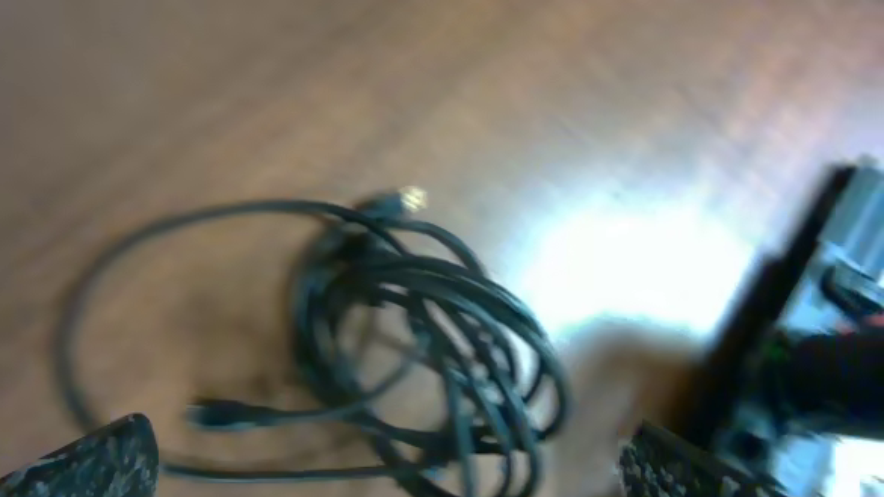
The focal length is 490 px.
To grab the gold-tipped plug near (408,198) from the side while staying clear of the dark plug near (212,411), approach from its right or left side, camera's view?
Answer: Right
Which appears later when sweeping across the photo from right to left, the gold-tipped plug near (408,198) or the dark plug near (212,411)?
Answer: The dark plug
